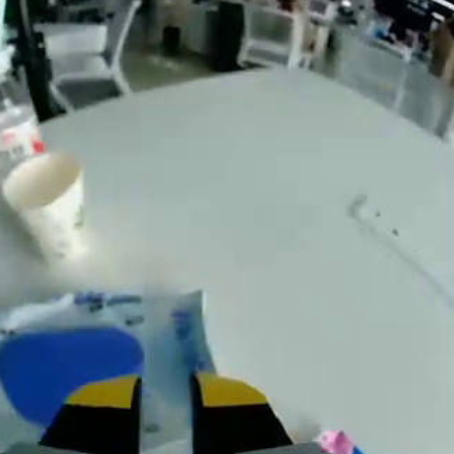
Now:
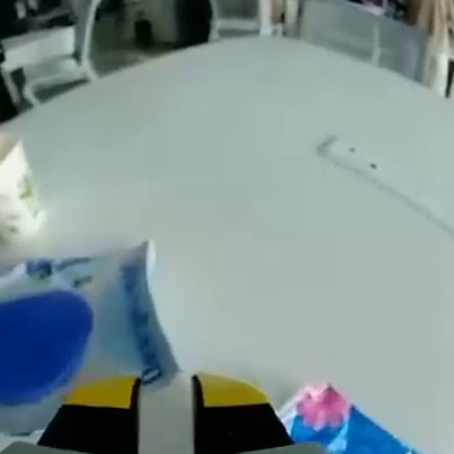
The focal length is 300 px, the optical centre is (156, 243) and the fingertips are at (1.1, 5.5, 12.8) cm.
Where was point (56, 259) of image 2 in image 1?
[106, 293]
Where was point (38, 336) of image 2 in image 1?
[89, 371]
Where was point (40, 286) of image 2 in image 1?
[88, 318]
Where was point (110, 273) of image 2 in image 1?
[162, 316]
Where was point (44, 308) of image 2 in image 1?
[92, 342]
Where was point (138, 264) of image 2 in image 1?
[192, 312]
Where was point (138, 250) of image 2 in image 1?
[192, 298]
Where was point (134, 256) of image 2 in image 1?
[188, 303]
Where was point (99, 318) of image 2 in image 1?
[149, 359]
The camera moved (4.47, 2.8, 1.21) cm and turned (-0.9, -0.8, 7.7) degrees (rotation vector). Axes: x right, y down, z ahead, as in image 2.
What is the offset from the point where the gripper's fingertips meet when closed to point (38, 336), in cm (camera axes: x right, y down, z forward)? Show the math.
In image 1: (89, 371)
Lens distortion: too large to triangulate
Depth by eye ≈ 17.3 cm
Right of the camera ≈ -7.4 cm
Down from the camera ≈ 5.9 cm
Offset = (right, down, depth) − fingertips = (-7.4, 5.9, 17.3) − (1.1, 5.5, 12.8) = (-8.5, 0.4, 4.5) cm
Between the fingers? no
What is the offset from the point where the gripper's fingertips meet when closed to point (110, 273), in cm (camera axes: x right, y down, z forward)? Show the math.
In image 1: (162, 316)
Lens distortion: small
With the camera's turn undone = (162, 316) rotated by (0.9, 0.8, -7.7) degrees = (176, 309)
Shift in x = 176 − 110 = 66 px
Pixels from centre = 176 − 156 = 20 px
Depth = (focal length × move right − pixels from centre × move ahead) / shift = (300 × 4.47 − 20 × 1.21) / 66 = (1341 − 24.2) / 66 = 1316.8 / 66 = 20.0 cm
Right of the camera = (x − centre x) × depth / focal length = (110 − 156) × 20.0 / 300 = -3.1 cm
Down from the camera = (y − centre y) × depth / focal length = (273 − 243) × 20.0 / 300 = 2.0 cm
Offset = (right, down, depth) − fingertips = (-3.1, 2.0, 20.0) − (1.1, 5.5, 12.8) = (-4.2, -3.5, 7.2) cm
Between the fingers? no
